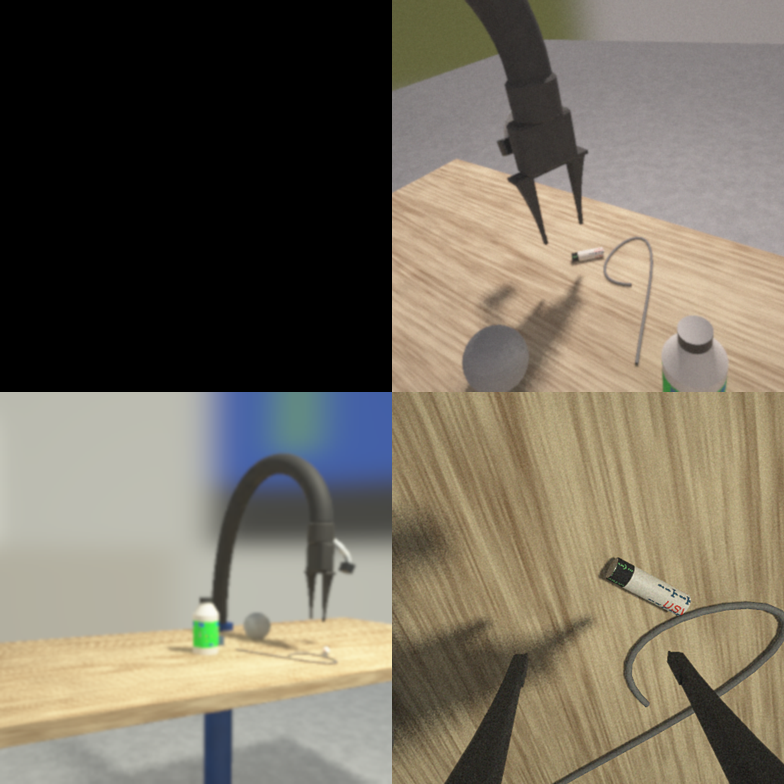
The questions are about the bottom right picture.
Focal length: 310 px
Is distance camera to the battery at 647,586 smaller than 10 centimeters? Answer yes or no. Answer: No.
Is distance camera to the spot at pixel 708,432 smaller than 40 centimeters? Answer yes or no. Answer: Yes.
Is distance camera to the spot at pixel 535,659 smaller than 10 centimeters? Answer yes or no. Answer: No.
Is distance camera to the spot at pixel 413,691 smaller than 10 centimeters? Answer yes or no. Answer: No.
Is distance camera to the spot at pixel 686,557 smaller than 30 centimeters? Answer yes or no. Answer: Yes.
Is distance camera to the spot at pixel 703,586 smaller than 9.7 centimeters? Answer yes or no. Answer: No.
